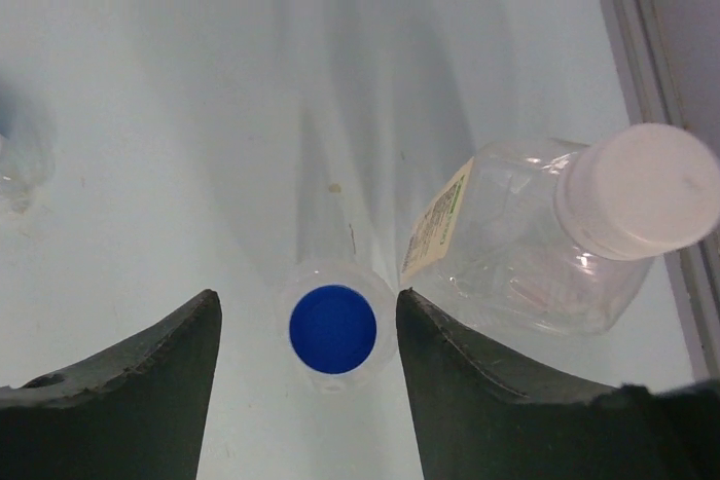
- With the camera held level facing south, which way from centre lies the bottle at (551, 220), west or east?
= west
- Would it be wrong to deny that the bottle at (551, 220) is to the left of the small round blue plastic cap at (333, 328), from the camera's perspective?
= no
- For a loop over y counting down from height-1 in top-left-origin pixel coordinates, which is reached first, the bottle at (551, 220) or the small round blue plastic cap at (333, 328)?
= the small round blue plastic cap
